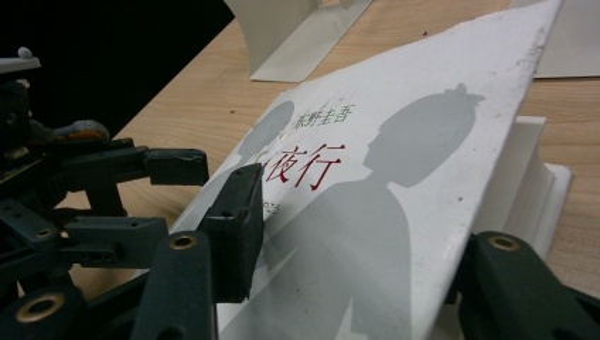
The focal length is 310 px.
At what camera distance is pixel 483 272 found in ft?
0.201

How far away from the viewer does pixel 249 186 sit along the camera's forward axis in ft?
0.285

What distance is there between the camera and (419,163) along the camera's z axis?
76 millimetres

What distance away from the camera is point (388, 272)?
0.214 ft

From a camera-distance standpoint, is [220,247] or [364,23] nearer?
[220,247]

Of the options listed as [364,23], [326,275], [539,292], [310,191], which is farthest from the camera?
[364,23]

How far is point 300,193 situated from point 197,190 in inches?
6.91

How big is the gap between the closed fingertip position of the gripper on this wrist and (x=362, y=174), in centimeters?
2.7

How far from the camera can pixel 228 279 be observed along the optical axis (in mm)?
74

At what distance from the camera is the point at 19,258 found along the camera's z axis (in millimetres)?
125

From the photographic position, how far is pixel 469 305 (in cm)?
6.6

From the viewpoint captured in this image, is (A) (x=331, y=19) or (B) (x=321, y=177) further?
(A) (x=331, y=19)

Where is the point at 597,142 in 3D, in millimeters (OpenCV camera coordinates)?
(122, -11, 125)

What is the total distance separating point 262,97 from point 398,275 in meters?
0.261

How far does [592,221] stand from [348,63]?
0.198m

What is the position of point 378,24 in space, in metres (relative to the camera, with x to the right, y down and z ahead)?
(0.072, -0.131, 0.278)

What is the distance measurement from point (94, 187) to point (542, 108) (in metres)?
0.251

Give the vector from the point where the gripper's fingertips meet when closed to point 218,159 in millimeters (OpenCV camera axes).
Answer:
(-79, -15, 154)

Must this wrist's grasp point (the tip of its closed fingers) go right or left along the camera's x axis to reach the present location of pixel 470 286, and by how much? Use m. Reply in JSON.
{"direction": "right", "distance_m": 0.028}

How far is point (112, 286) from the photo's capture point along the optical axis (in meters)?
0.233

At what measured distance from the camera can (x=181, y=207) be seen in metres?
0.249

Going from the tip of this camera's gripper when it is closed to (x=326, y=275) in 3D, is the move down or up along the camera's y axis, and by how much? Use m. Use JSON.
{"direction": "down", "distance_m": 0.019}

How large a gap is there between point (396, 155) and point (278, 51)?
0.298 metres

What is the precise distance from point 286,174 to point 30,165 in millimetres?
158

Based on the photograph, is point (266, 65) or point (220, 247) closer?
point (220, 247)

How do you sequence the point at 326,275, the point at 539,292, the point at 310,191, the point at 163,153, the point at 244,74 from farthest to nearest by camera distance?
the point at 244,74
the point at 163,153
the point at 310,191
the point at 326,275
the point at 539,292

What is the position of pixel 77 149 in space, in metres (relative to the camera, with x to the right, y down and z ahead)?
(-0.144, -0.013, 0.198)
